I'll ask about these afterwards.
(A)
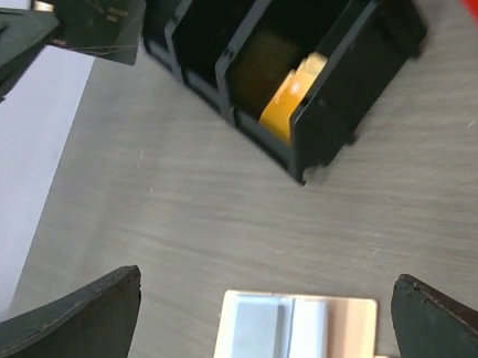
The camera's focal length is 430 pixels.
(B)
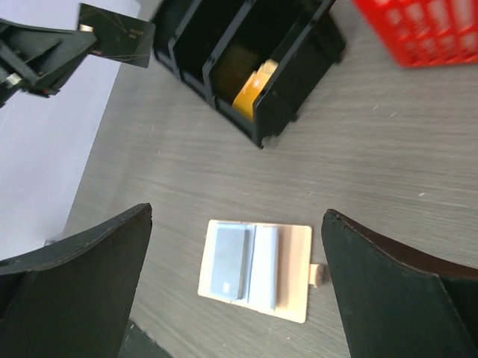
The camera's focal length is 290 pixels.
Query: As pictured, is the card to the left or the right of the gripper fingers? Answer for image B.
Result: left
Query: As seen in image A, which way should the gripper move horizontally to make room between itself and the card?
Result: right
